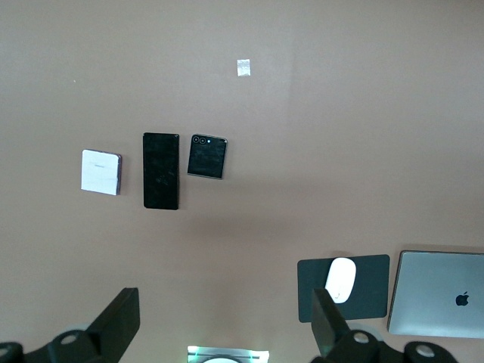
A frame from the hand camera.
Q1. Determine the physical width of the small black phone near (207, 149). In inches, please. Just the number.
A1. 2.8

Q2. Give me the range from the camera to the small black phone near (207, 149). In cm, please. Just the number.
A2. 59.3

